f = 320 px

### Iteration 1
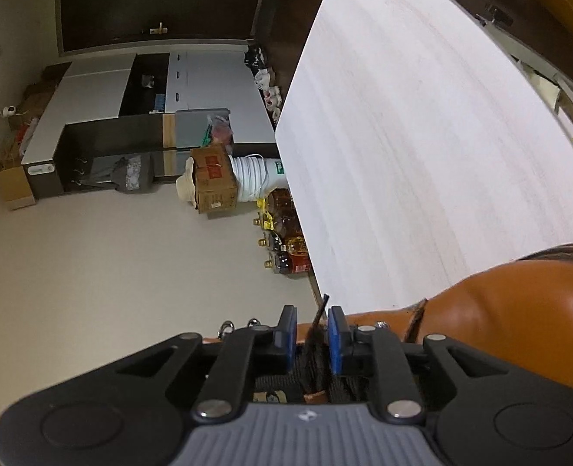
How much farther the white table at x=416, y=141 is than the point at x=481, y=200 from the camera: 0.06 meters.
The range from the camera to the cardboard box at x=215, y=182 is 2.07 meters.
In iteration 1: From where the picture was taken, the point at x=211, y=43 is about 2.94 meters away.

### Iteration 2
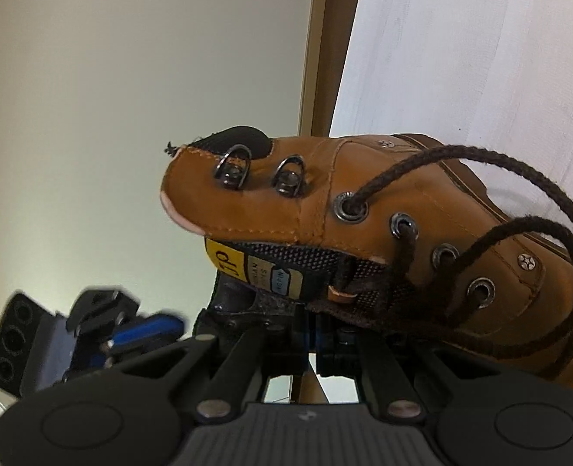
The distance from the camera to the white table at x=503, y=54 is 0.11 meters.
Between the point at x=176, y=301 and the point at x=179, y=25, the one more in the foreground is the point at x=179, y=25.
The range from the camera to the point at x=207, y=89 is 1.49 meters.
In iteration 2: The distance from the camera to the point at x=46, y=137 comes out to 1.23 meters.
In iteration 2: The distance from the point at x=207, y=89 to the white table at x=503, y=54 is 1.61 meters.
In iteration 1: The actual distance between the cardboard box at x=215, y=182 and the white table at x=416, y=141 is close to 1.91 meters.
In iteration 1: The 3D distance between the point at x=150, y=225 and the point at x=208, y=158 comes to 0.62 meters.
